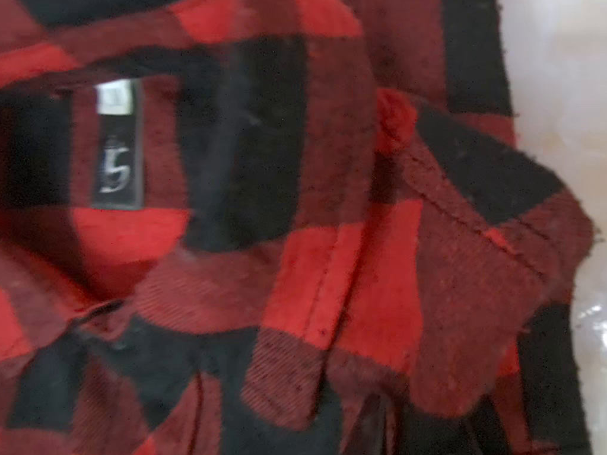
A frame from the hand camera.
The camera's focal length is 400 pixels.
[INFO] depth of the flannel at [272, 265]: 0.103m
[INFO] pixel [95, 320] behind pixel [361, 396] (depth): 0.035m
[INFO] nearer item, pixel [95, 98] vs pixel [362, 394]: pixel [362, 394]
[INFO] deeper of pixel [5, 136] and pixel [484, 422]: pixel [5, 136]
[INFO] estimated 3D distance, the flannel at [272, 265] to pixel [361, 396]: 0.041m
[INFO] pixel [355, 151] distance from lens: 0.092m
